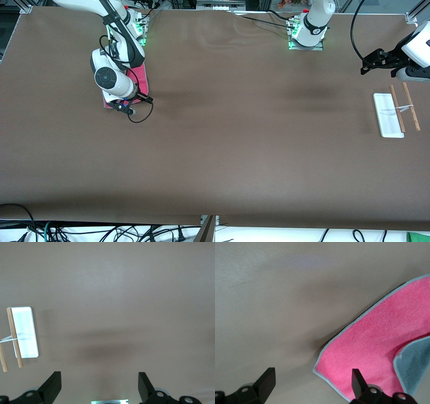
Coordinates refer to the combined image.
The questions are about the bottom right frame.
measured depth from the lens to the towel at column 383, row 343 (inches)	9
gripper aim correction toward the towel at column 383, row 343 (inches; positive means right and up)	(5, 1)
